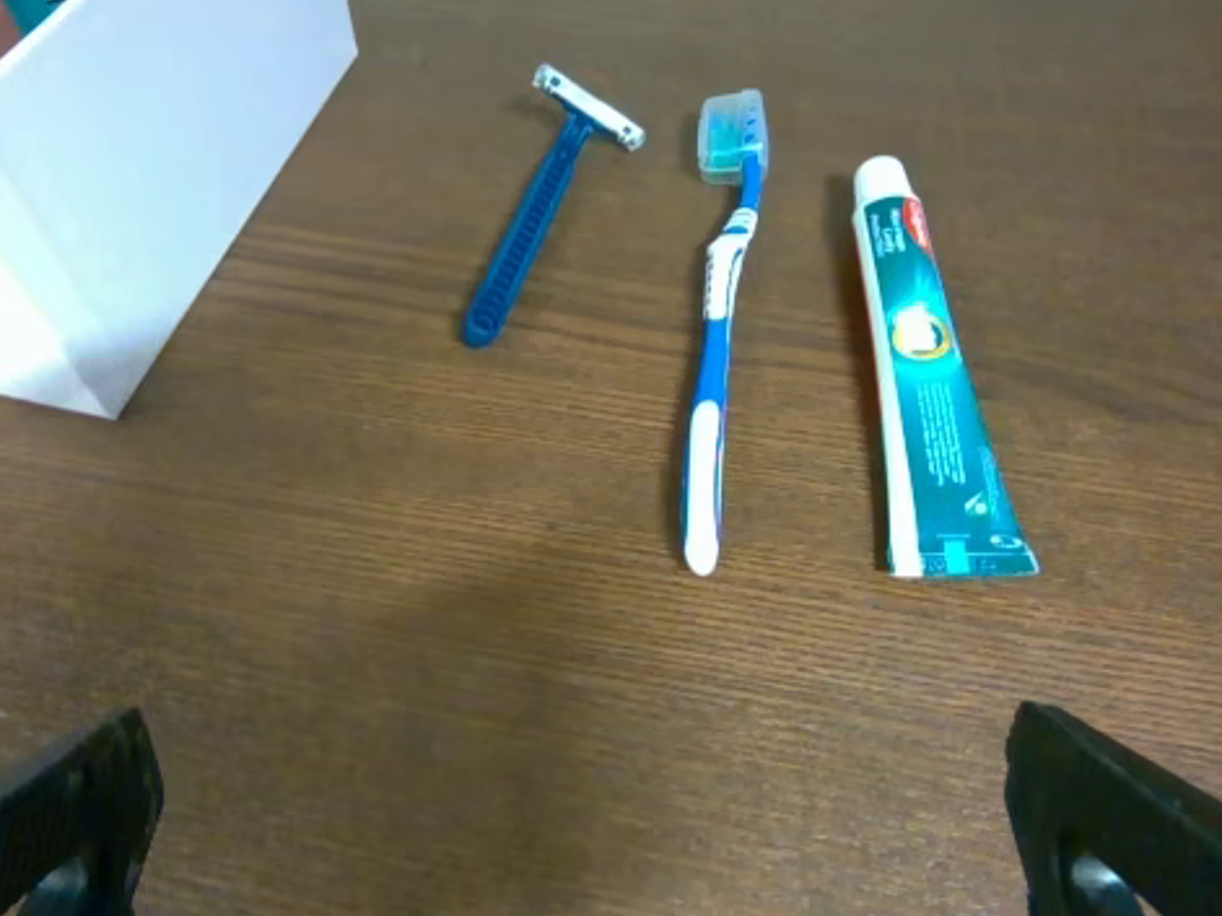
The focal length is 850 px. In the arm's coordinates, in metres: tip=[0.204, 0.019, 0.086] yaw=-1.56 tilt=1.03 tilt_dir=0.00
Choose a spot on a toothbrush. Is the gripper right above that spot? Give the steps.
Toothbrush: pixel (735, 115)
Spot straight below the gripper: (557, 880)
Error right in the image ≈ 0.061 m
Error up in the image ≈ 0.244 m
Image right, in the arm's axes = (cos(yaw), sin(yaw)) = (cos(-1.56), sin(-1.56)) = (0.011, -1.000)
Image up, in the arm's axes = (-sin(yaw), cos(yaw)) = (1.000, 0.011)
Move = error right * image right + error up * image up = 0.061 * (0.011, -1.000) + 0.244 * (1.000, 0.011) = (0.245, -0.058) m
New position = tip + move = (0.204, 0.019) + (0.245, -0.058) = (0.449, -0.039) m
Distance to move = sqrt(0.245^2 + (-0.058)^2) = 0.252 m
Lined up (within 0.02 m)? 0.252 >= 0.02, so no
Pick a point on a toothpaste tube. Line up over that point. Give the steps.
Toothpaste tube: pixel (953, 530)
Spot straight below the gripper: (557, 880)
Error right in the image ≈ 0.099 m
Error up in the image ≈ 0.079 m
Image right, in the arm's axes = (cos(yaw), sin(yaw)) = (cos(-1.56), sin(-1.56)) = (0.011, -1.000)
Image up, in the arm's axes = (-sin(yaw), cos(yaw)) = (1.000, 0.011)
Move = error right * image right + error up * image up = 0.099 * (0.011, -1.000) + 0.079 * (1.000, 0.011) = (0.080, -0.098) m
New position = tip + move = (0.204, 0.019) + (0.080, -0.098) = (0.284, -0.079) m
Distance to move = sqrt(0.080^2 + (-0.098)^2) = 0.127 m
Lined up before the move (within 0.02 m)? 0.127 >= 0.02, so no
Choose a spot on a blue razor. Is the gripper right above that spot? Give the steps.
Blue razor: pixel (590, 115)
Spot straight below the gripper: (557, 880)
Error right in the image ≈ 0.009 m
Error up in the image ≈ 0.241 m
Image right, in the arm's axes = (cos(yaw), sin(yaw)) = (cos(-1.56), sin(-1.56)) = (0.011, -1.000)
Image up, in the arm's axes = (-sin(yaw), cos(yaw)) = (1.000, 0.011)
Move = error right * image right + error up * image up = 0.009 * (0.011, -1.000) + 0.241 * (1.000, 0.011) = (0.241, -0.006) m
New position = tip + move = (0.204, 0.019) + (0.241, -0.006) = (0.445, 0.013) m
Distance to move = sqrt(0.241^2 + (-0.006)^2) = 0.241 m
Lined up (within 0.02 m)? 0.241 >= 0.02, so no
